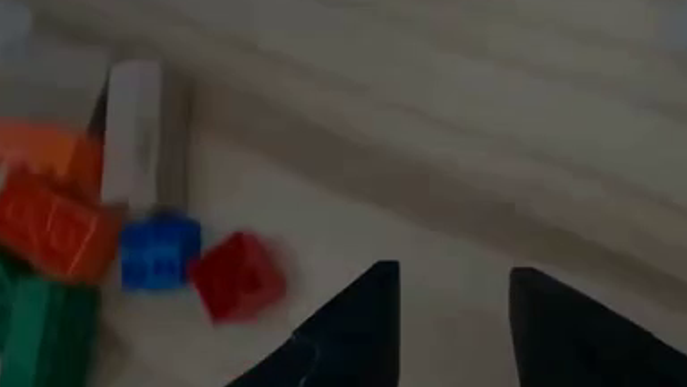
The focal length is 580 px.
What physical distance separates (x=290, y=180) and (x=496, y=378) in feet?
0.441

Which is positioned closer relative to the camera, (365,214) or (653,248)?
(653,248)

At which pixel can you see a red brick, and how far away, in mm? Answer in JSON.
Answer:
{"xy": [242, 275], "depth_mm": 264}

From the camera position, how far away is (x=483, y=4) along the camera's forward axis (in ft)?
0.916

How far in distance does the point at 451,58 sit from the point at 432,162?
5.3 cm

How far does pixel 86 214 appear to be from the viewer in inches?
11.84

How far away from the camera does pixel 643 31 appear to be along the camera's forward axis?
0.252 meters

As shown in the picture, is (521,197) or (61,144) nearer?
(521,197)

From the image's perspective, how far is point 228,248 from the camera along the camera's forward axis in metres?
0.270

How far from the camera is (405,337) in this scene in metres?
0.260

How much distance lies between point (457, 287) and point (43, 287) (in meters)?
0.192

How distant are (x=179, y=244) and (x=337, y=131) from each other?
9.2cm

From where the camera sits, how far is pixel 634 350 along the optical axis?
6.7cm

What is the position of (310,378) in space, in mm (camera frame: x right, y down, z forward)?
(-3, 20, 64)

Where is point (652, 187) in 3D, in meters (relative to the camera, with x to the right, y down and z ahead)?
(0.133, -0.003, 0.238)

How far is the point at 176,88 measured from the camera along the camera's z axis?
308 mm

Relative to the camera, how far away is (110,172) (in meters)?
0.305

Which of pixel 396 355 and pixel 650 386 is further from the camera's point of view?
pixel 396 355
